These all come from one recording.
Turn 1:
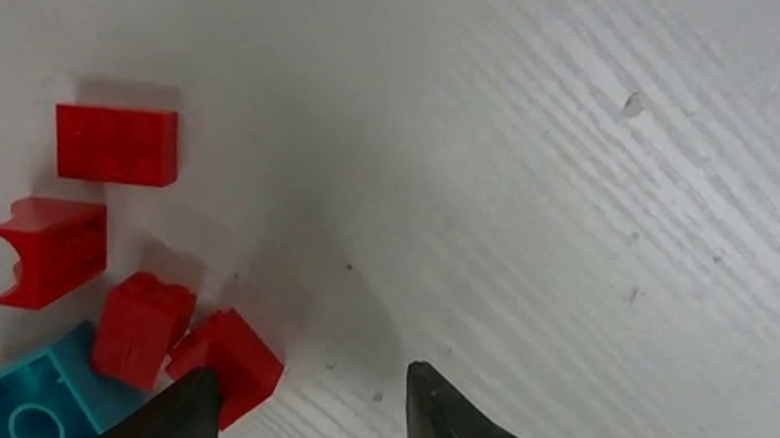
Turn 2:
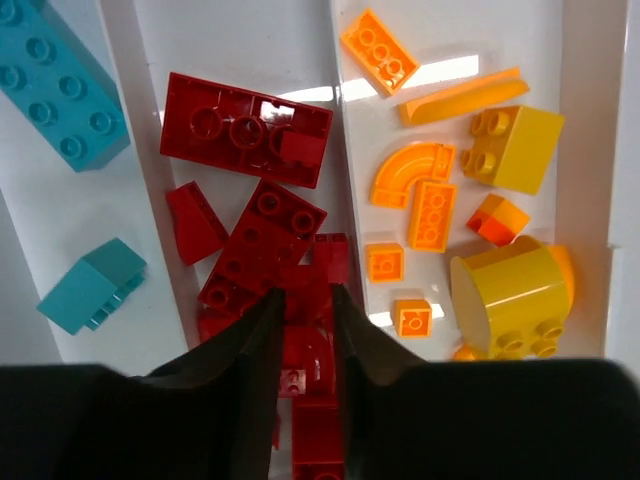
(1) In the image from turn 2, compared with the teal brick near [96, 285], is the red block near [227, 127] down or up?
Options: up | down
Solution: up
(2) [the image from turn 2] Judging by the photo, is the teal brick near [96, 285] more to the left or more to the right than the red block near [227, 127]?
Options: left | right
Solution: left
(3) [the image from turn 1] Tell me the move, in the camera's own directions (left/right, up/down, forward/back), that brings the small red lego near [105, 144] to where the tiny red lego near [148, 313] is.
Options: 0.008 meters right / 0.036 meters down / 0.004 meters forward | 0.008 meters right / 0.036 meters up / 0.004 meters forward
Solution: 0.008 meters right / 0.036 meters down / 0.004 meters forward
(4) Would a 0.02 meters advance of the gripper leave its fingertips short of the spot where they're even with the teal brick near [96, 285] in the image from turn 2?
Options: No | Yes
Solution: No
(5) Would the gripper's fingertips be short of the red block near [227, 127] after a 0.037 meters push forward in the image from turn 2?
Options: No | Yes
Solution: Yes
